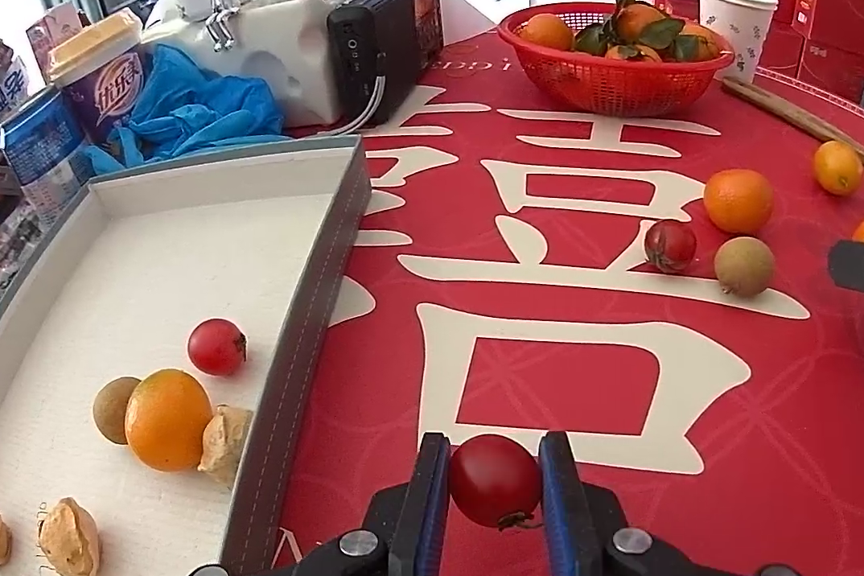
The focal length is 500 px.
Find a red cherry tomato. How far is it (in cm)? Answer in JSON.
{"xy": [496, 488], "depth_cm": 10.4}
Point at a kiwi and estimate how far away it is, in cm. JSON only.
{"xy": [112, 398], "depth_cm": 14.4}
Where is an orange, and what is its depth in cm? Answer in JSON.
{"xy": [170, 409], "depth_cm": 13.7}
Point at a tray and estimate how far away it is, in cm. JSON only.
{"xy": [246, 238], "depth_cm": 23.4}
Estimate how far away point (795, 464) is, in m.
0.14
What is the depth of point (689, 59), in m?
0.27
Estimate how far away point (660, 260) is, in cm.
19.6
